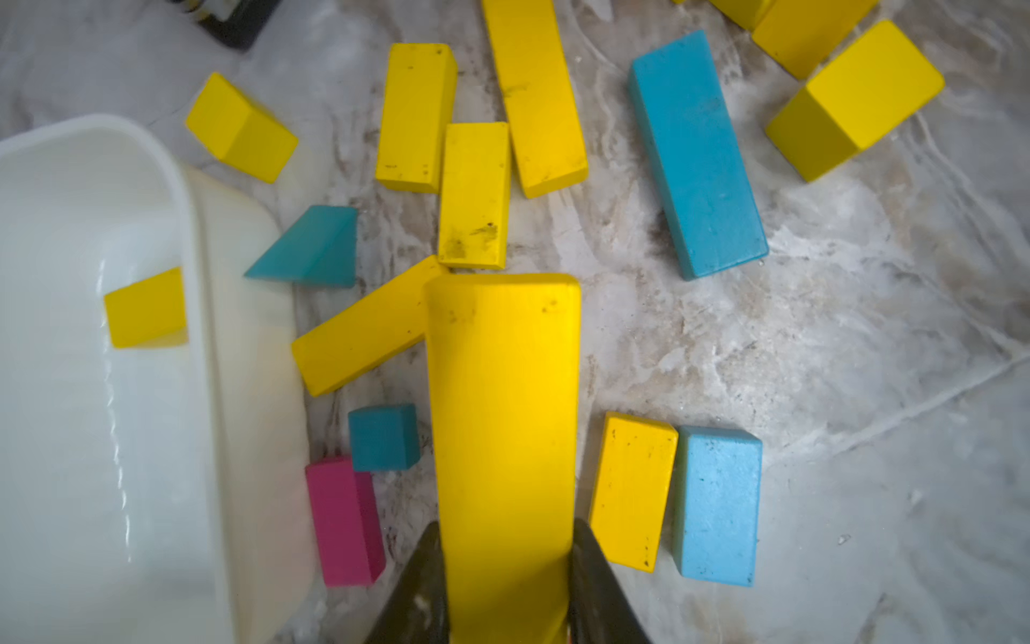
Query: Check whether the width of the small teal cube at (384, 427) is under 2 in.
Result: Yes
